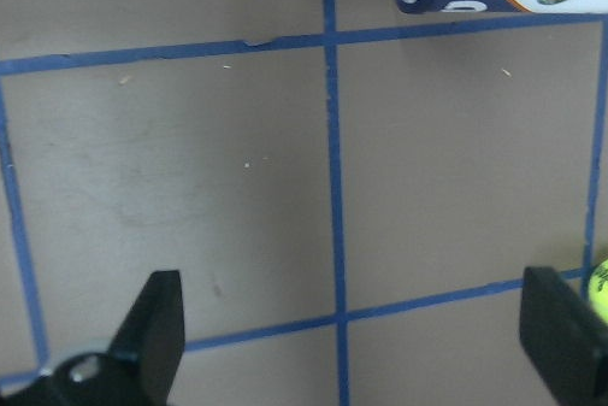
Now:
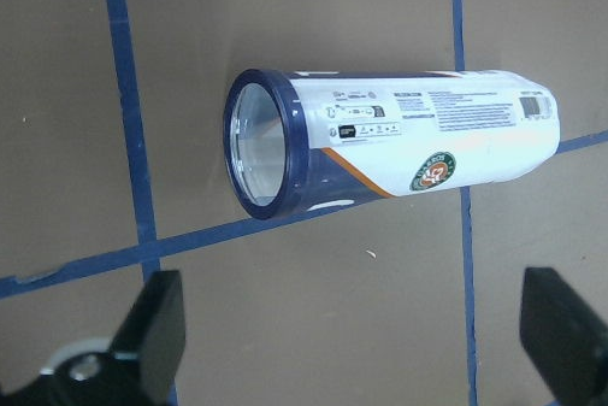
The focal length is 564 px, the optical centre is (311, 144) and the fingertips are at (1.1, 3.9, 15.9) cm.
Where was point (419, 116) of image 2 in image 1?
out of view
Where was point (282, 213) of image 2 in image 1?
[425, 4]
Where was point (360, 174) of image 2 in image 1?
out of view
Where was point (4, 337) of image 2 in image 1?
[236, 80]
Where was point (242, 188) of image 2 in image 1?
out of view
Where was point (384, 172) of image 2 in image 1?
out of view
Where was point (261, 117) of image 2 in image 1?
out of view
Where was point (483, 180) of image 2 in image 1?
out of view
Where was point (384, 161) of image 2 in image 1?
out of view
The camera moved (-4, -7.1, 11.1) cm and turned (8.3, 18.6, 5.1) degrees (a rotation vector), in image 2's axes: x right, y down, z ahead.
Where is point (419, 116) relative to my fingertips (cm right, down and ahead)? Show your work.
In image 1: out of view, so can't triangulate
Estimated depth ≈ 29.8 cm
Right of the camera = (x − centre x) × depth ÷ focal length = (419 − 311) × 29.8 ÷ 564 = 5.7 cm
Down from the camera = (y − centre y) × depth ÷ focal length = (116 − 144) × 29.8 ÷ 564 = -1.5 cm
Offset = (right, down, depth) − fingertips = (5.7, -1.5, 29.8) − (1.1, 3.9, 15.9) = (4.6, -5.4, 13.9) cm
Would closing now pinch that exact spot? no
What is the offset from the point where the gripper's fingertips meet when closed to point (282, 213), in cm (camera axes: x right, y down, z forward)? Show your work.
In image 1: (425, 4)
Lens distortion: small
With the camera's turn undone = (425, 4) rotated by (-8.3, -18.6, -5.1) degrees = (231, 89)
Disparity in y = 89 − 213 = -124 px
Pixels from centre = 89 − 144 = -55 px
Depth = (focal length × move down − pixels from centre × move ahead) ÷ disparity = (564 × (-7.1) − (-55) × 11.1) ÷ (-124) = (-4004.4 − (-610.5)) ÷ (-124) = -3393.9 ÷ (-124) = 27.4 cm
Right of the camera = (x − centre x) × depth ÷ focal length = (282 − 311) × 27.4 ÷ 564 = -1.4 cm
Down from the camera = (y − centre y) × depth ÷ focal length = (213 − 144) × 27.4 ÷ 564 = 3.4 cm
Offset = (right, down, depth) − fingertips = (-1.4, 3.4, 27.4) − (1.1, 3.9, 15.9) = (-2.5, -0.5, 11.5) cm
Would closing now pinch that exact spot? no
